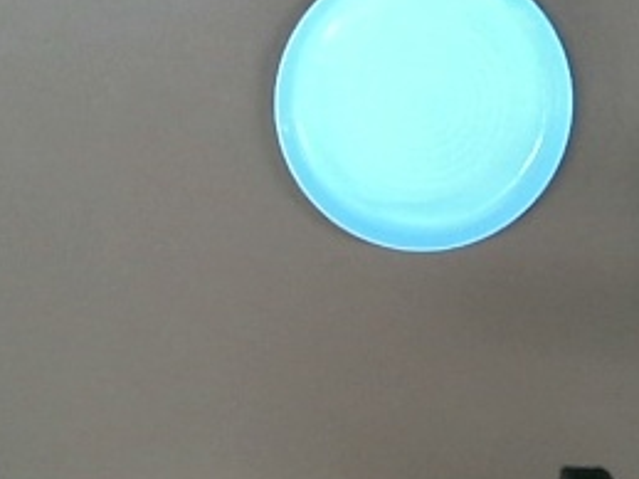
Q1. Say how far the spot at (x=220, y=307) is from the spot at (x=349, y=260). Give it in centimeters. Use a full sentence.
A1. The spot at (x=220, y=307) and the spot at (x=349, y=260) sit about 9.1 centimeters from each other.

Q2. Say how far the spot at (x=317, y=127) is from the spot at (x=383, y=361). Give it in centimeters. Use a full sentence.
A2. The spot at (x=317, y=127) and the spot at (x=383, y=361) sit about 16.3 centimeters from each other.

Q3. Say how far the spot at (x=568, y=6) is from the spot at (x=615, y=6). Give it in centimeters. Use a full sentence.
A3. The spot at (x=568, y=6) and the spot at (x=615, y=6) sit about 2.9 centimeters from each other.

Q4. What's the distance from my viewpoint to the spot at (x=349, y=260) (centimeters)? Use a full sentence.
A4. The range from the camera to the spot at (x=349, y=260) is 63.2 centimeters.

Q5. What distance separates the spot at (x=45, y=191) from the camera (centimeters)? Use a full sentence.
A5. Looking through the camera, the spot at (x=45, y=191) is about 63.4 centimeters away.

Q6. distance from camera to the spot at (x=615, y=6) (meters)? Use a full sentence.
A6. Looking through the camera, the spot at (x=615, y=6) is about 0.588 meters away.

